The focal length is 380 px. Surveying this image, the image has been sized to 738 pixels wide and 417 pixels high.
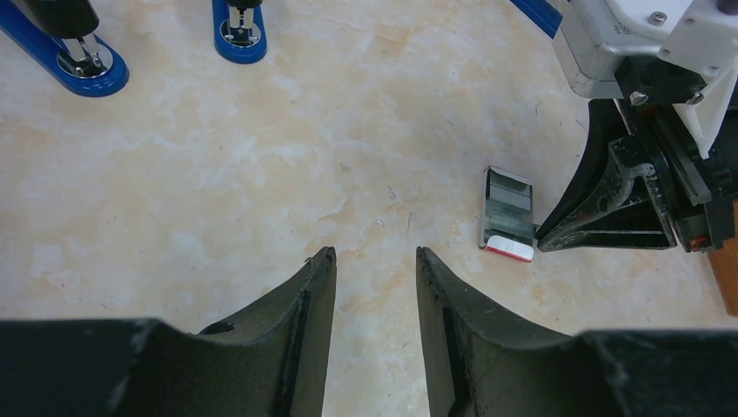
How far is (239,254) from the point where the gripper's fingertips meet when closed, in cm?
10.9

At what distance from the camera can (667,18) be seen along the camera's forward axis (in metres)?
0.132

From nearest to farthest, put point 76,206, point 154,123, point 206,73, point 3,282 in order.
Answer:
point 3,282
point 76,206
point 154,123
point 206,73

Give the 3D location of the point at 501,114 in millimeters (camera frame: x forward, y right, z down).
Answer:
(338, 114, -85)

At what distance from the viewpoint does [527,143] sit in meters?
0.334

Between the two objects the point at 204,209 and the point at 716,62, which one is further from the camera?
the point at 204,209

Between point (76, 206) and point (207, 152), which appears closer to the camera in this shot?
point (76, 206)

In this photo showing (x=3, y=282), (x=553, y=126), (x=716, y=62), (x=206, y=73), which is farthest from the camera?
(x=553, y=126)

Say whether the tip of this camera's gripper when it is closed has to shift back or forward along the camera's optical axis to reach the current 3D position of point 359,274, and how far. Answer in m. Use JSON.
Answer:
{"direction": "forward", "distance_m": 0.091}

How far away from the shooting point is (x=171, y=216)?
0.219 meters

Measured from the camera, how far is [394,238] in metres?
0.257

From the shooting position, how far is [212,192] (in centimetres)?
23.2

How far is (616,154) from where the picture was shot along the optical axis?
176 mm

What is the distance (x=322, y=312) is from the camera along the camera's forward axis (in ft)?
0.343

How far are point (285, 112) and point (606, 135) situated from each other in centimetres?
20.2

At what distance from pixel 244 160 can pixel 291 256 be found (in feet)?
0.236

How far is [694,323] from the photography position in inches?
12.27

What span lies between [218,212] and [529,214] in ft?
0.734

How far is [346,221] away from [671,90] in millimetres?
180

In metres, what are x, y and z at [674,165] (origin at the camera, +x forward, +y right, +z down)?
(0.165, 0.133, -0.019)

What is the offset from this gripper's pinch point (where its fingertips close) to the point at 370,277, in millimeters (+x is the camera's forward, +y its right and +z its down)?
(92, -3, 25)

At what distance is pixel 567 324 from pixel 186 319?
0.835 feet

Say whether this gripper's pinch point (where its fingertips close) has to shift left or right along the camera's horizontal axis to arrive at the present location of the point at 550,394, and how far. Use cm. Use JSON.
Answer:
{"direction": "right", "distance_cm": 2.1}

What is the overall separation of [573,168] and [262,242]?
0.279 metres

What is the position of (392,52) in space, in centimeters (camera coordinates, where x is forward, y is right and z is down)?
(32.6, 1.5, -13.6)

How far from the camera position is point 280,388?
61 millimetres

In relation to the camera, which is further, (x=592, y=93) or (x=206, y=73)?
(x=206, y=73)
